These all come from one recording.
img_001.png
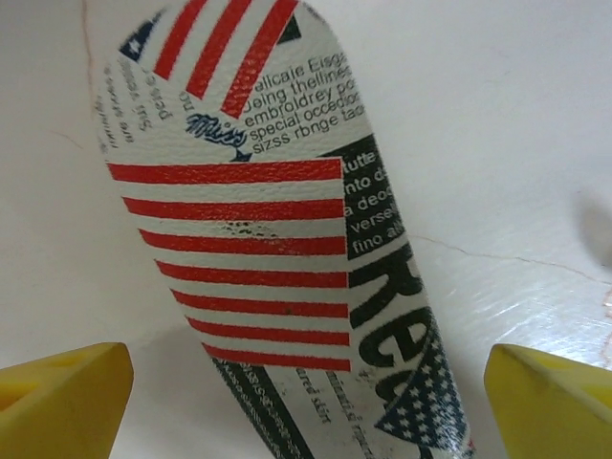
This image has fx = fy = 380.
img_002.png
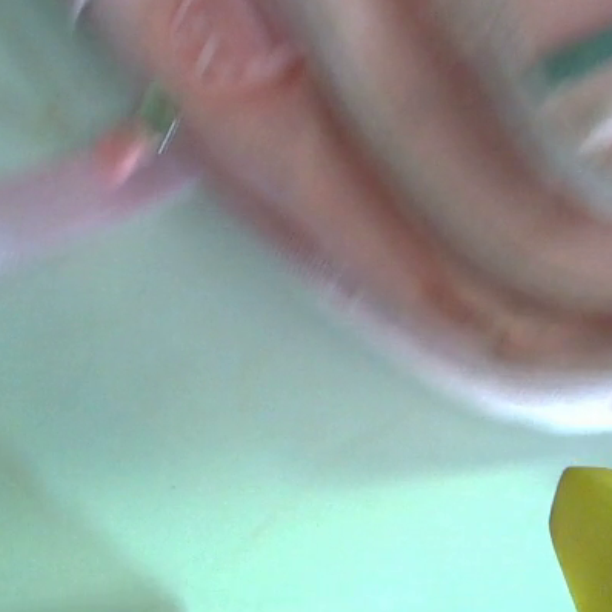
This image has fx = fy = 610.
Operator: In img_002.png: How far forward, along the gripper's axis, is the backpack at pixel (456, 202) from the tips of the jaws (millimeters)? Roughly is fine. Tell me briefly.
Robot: Roughly 88 mm ahead of the tips.
